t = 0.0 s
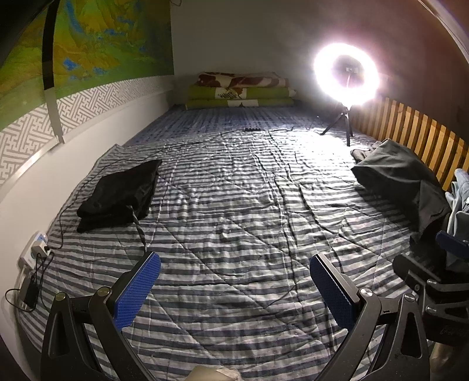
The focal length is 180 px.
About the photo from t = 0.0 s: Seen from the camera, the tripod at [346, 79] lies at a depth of 51 centimetres.
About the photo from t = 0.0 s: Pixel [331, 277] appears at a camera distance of 8 centimetres.
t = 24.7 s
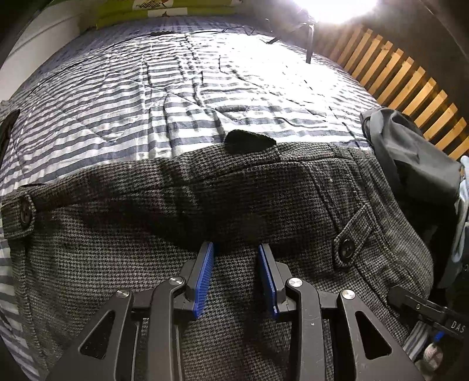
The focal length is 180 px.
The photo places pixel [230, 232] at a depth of 12 centimetres.
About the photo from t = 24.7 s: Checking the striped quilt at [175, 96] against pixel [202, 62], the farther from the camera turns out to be pixel [202, 62].
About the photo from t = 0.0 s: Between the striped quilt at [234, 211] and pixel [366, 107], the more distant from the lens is pixel [366, 107].
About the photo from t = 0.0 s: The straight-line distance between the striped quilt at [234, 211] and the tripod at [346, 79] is 70 centimetres.
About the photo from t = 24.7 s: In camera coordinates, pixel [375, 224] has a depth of 13 centimetres.
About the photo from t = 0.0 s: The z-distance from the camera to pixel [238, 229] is 33 centimetres.
